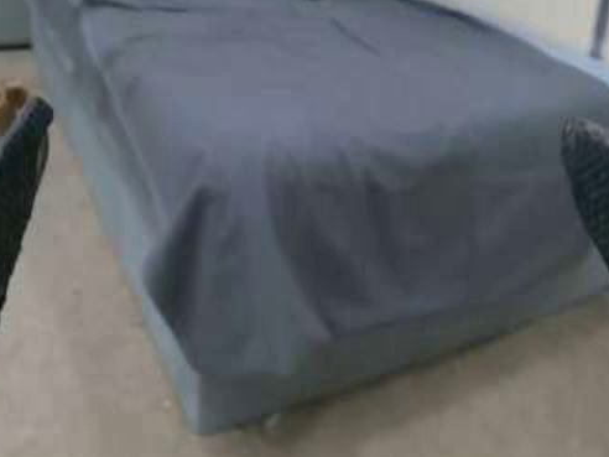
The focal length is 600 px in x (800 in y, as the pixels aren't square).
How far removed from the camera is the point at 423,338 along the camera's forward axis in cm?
86.7

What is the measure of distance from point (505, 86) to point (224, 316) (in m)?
0.468

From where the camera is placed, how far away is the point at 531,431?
0.817 metres

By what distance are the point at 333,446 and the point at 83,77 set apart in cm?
54.4

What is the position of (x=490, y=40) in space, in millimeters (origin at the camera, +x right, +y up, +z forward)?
(313, 239, 1031)

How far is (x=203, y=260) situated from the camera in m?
0.595

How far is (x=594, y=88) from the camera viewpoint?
890mm

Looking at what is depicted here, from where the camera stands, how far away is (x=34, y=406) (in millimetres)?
732

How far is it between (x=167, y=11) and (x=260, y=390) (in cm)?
49.3

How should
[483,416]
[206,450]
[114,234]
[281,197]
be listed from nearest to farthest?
[281,197]
[206,450]
[483,416]
[114,234]

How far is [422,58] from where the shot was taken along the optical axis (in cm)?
90.4

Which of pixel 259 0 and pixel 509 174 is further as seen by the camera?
pixel 259 0

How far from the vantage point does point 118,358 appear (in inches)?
32.10

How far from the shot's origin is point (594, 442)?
2.667ft

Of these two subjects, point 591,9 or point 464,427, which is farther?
point 591,9

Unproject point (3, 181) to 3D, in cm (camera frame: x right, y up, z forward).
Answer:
(-5.4, 0.6, 10.5)

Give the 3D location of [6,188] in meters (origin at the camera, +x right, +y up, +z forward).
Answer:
(-0.054, 0.005, 0.106)

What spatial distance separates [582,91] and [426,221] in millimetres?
322

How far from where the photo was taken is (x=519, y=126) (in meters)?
0.778

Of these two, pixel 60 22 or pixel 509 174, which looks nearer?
pixel 509 174

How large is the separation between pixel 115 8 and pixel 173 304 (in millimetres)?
477

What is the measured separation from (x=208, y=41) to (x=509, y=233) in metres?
0.455

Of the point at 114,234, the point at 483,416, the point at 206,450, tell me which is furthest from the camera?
the point at 114,234
